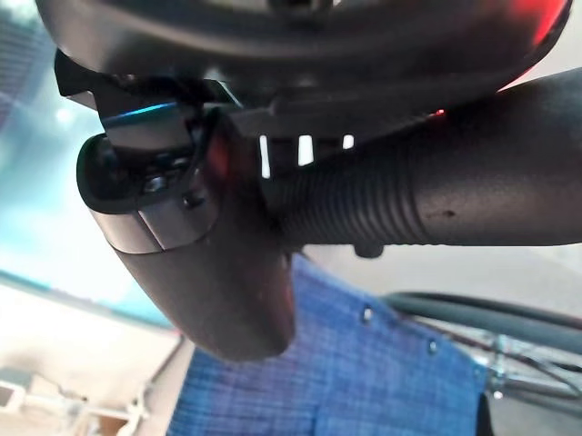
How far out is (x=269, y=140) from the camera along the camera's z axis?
9.4cm

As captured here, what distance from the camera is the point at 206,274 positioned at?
7.1 centimetres

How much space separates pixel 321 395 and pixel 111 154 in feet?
0.60

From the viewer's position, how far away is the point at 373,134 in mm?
78

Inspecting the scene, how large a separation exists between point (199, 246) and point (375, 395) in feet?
0.68

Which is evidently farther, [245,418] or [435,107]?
[245,418]

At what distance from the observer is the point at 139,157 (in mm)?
62

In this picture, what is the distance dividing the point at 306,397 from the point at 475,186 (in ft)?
0.54

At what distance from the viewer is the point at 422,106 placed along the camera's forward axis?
6.2 centimetres

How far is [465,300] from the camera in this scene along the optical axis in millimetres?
315

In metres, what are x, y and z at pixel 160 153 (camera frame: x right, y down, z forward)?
(-0.029, -0.016, 0.061)

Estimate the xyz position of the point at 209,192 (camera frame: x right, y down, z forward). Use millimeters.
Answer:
(-19, -8, 63)

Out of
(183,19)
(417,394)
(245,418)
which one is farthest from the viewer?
(417,394)

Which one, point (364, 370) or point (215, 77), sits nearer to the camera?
point (215, 77)

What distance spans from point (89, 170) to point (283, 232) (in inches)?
2.13

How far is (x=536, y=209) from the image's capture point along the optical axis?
0.200 feet

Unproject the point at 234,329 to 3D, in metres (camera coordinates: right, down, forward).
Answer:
(-0.017, 0.032, 0.084)

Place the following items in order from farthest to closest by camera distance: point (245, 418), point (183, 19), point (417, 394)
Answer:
1. point (417, 394)
2. point (245, 418)
3. point (183, 19)

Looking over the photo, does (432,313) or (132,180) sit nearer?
(132,180)

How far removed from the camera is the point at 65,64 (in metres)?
0.06

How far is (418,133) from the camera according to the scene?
0.236ft

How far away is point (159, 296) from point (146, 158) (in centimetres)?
3.8
